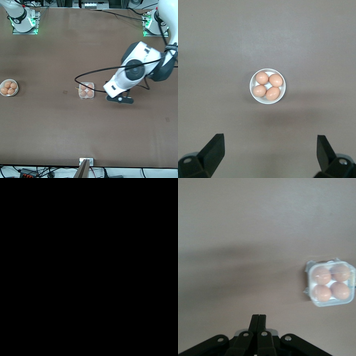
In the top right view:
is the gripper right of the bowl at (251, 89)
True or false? true
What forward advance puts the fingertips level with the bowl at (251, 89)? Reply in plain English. The bowl at (251, 89) is 36.6 centimeters ahead.
